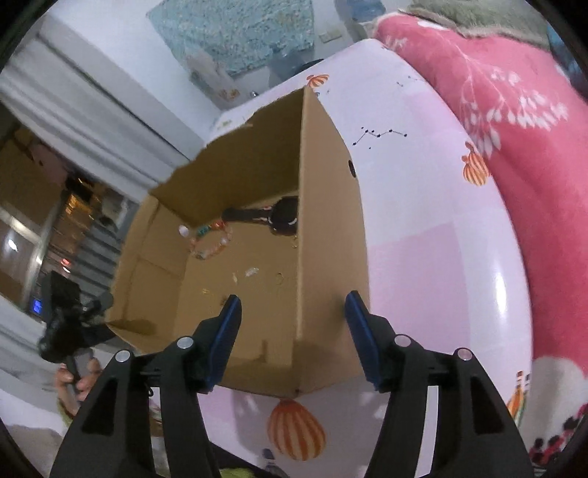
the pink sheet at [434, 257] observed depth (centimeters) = 14.7
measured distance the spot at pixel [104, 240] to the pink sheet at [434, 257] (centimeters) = 273.0
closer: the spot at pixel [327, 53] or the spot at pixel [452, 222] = spot at pixel [452, 222]
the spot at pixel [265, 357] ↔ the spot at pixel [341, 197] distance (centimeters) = 16.2
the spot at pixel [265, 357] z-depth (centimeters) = 19.9
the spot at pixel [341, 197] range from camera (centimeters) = 15.7
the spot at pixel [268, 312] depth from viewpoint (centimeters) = 22.0
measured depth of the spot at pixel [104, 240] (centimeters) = 183.7
